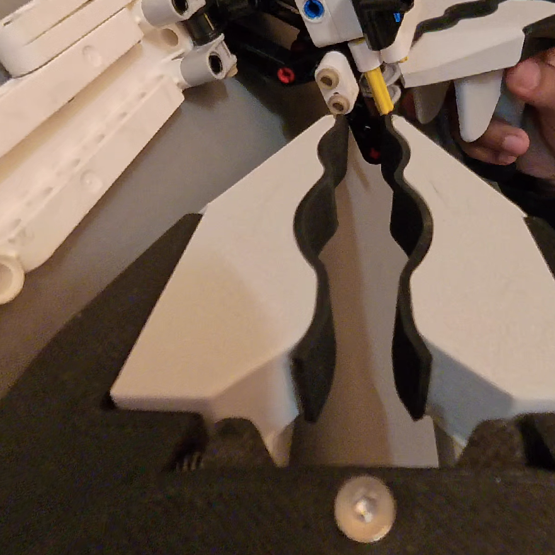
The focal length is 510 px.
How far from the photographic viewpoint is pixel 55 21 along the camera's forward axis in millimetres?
100

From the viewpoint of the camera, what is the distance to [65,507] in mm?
66

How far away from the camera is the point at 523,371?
0.07 meters

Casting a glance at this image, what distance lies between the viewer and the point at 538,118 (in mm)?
246

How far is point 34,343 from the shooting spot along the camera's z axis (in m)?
0.10

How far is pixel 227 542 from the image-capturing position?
0.06m

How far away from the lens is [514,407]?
0.210 ft
